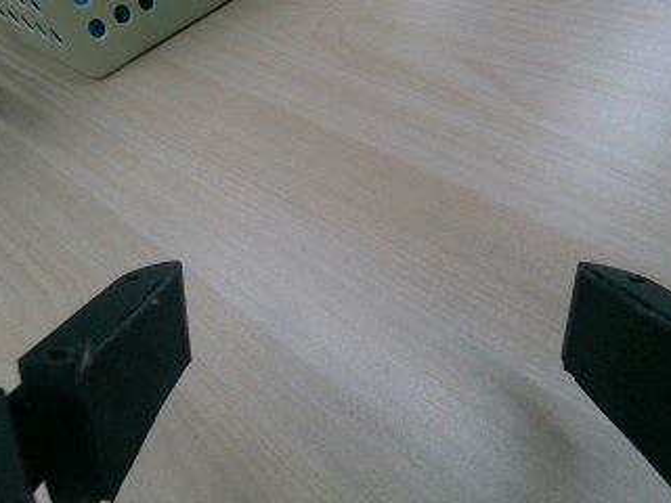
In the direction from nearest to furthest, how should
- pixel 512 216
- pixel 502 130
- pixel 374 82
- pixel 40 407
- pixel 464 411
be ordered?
1. pixel 40 407
2. pixel 464 411
3. pixel 512 216
4. pixel 502 130
5. pixel 374 82

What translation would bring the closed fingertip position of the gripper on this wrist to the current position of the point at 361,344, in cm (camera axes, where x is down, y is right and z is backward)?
(2.0, -0.1, -1.6)

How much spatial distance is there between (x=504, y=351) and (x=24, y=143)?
22.0 centimetres

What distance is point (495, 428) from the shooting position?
0.111 meters

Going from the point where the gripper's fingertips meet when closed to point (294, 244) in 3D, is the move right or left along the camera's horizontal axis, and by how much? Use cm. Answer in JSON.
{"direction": "left", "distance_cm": 2.2}

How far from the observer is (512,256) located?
0.140 meters

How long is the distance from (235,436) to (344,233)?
71 millimetres

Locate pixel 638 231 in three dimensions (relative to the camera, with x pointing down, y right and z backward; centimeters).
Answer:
(-0.6, 9.3, -14.0)

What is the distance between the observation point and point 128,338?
2.73 inches

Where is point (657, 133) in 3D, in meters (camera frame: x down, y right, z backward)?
(-0.043, 0.116, -0.164)

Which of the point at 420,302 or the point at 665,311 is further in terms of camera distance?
the point at 420,302

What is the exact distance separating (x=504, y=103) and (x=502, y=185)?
0.046m

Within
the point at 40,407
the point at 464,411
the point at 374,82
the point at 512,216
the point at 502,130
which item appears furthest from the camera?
the point at 374,82

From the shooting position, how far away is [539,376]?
11.7cm

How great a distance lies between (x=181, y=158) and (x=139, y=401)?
133 millimetres

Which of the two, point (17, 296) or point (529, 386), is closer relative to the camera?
point (529, 386)

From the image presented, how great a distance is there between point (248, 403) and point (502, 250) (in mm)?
88

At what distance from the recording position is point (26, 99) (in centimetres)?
22.9

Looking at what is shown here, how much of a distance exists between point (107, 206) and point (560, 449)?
0.169 meters

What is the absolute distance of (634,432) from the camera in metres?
0.078

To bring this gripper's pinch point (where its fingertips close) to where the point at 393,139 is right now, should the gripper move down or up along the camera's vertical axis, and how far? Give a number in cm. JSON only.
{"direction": "up", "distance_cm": 5.1}

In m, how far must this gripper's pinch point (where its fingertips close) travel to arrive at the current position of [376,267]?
0.032

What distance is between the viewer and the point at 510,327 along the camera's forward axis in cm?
12.6

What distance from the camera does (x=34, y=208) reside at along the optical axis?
0.588ft

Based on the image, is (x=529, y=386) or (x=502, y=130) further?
(x=502, y=130)

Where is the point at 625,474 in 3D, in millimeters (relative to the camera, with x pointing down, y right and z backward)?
(50, 65, -102)

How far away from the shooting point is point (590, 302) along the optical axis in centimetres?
8.7
